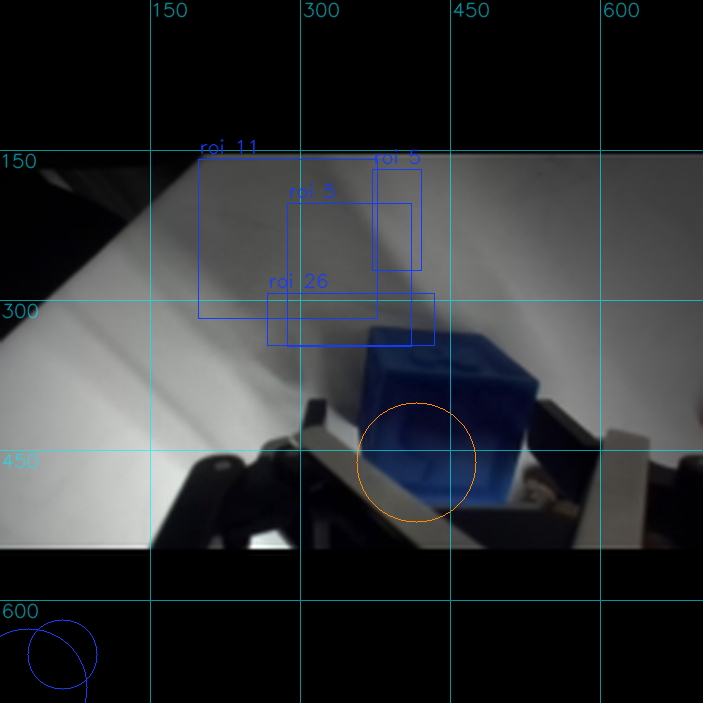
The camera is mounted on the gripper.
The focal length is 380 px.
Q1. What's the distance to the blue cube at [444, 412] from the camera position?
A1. around 0.138 m

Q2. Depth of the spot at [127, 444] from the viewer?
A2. around 0.192 m

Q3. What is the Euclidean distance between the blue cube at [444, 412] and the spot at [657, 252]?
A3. around 0.127 m

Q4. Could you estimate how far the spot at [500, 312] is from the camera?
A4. around 0.176 m

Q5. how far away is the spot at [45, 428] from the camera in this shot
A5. around 0.187 m

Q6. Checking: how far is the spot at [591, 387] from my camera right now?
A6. around 0.189 m

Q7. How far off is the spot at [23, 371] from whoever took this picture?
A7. around 0.178 m

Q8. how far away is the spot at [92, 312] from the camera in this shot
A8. around 0.170 m

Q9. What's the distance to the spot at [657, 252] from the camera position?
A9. around 0.169 m

